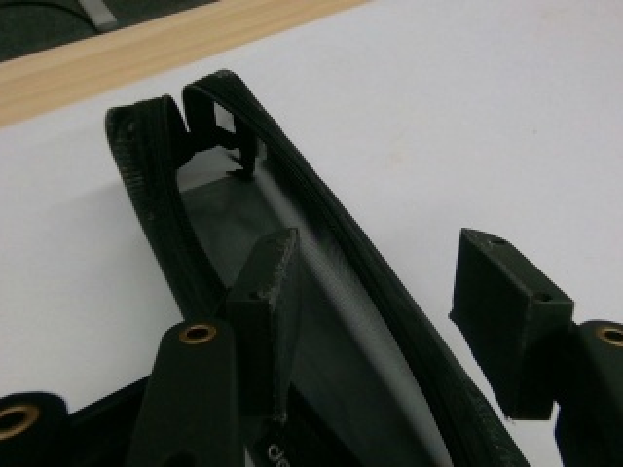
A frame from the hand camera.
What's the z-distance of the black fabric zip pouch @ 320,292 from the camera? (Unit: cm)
19.1

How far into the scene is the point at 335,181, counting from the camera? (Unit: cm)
24.0

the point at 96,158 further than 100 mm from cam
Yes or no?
Yes.

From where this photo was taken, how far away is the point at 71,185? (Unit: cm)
23.5

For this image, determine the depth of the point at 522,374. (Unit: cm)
7.5

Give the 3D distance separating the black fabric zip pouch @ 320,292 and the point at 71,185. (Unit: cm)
14.9

